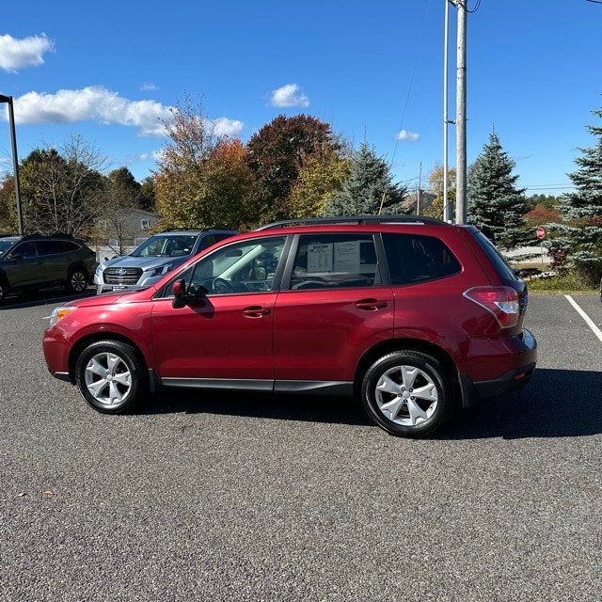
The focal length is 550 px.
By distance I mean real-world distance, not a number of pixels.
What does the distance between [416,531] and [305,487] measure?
833 mm

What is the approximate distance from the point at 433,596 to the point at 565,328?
7684mm

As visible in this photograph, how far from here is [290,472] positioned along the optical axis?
386 cm

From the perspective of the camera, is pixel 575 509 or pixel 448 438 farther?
pixel 448 438

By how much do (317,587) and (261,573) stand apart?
0.30 metres

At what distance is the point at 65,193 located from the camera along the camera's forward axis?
2398 centimetres

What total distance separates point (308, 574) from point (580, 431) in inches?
114

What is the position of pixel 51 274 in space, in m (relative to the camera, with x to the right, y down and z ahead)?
(-6.65, -0.71, 14.59)

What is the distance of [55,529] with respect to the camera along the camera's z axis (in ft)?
10.3

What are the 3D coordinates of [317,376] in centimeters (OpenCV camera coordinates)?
(14, 63, 454)

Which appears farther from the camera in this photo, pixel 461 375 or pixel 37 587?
pixel 461 375

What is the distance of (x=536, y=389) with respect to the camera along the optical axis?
5.64 metres

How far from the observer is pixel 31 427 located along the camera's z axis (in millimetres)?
4789

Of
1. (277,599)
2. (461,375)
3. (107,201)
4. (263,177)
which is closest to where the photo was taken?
(277,599)

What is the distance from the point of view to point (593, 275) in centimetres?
1527

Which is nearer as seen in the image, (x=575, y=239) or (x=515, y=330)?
(x=515, y=330)

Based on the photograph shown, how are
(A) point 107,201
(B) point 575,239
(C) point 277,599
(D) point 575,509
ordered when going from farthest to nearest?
(A) point 107,201
(B) point 575,239
(D) point 575,509
(C) point 277,599

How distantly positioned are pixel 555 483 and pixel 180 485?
2495 mm

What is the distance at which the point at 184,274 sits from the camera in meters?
4.91

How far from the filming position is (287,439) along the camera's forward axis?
4461mm

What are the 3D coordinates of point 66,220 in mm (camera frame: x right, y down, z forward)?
(-10503, -3599, 24500)

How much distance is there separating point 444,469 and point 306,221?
95.3 inches

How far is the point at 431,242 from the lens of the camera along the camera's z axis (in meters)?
4.43
